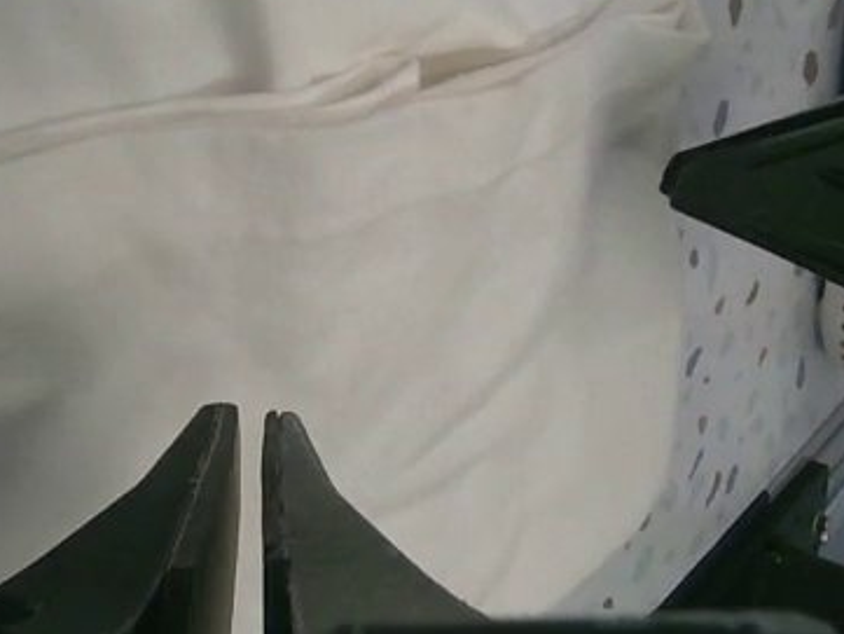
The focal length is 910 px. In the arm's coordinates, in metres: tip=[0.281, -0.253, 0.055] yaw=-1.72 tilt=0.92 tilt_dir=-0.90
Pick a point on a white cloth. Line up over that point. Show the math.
White cloth: pixel (251, 52)
Going straight down, the gripper lands at: (118, 367)
Offset right in the picture ≈ 0.033 m
Offset up in the picture ≈ 0.059 m
Picture right, in the arm's axes = (cos(yaw), sin(yaw)) = (cos(-1.72), sin(-1.72)) = (-0.149, -0.989)
Picture up, in the arm's axes = (-sin(yaw), cos(yaw)) = (0.989, -0.149)
Move = offset right × picture right + offset up × picture up = 0.033 × (-0.149, -0.989) + 0.059 × (0.989, -0.149) = (0.053, -0.041) m
Target = tip + move = (0.281, -0.253) + (0.053, -0.041) = (0.334, -0.294) m
Distance to move = √(0.053² + (-0.041)²) = 0.067 m
Lined up before moving (within 0.02 m)? 0.067 ≥ 0.02, so no
